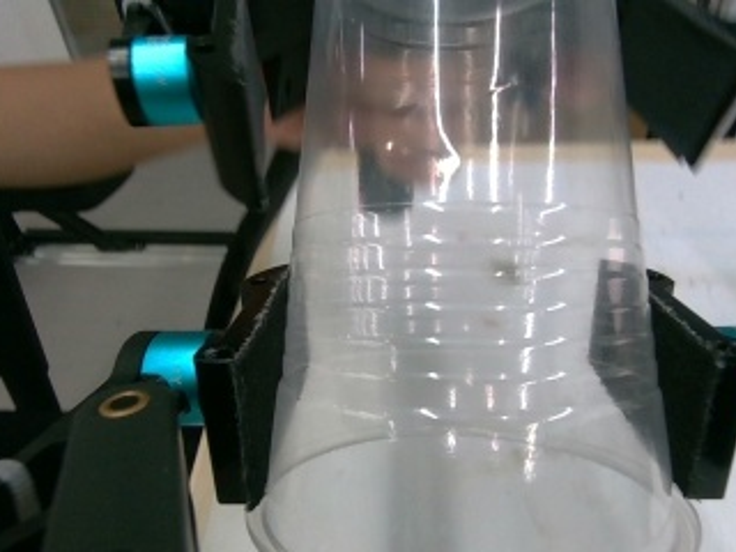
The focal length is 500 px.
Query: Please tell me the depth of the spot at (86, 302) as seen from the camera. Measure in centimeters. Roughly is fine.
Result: 146 cm.
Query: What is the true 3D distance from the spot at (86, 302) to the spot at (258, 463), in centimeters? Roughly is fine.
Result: 159 cm.
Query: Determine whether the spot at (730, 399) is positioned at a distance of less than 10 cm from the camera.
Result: Yes.
